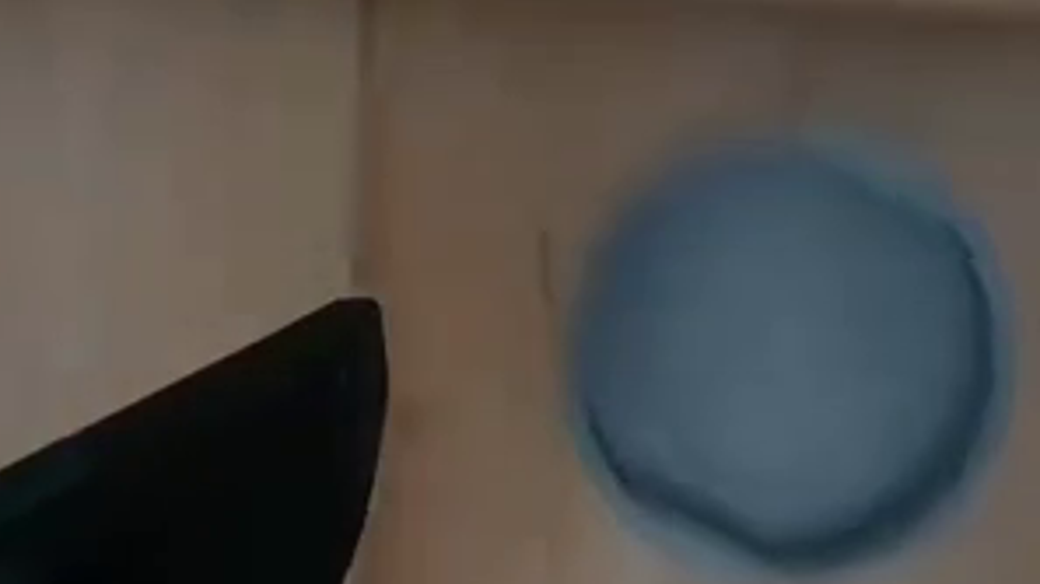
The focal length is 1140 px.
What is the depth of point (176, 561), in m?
0.069
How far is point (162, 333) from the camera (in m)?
0.182
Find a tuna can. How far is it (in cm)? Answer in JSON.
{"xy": [786, 354], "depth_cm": 17.0}
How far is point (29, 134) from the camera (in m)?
0.179
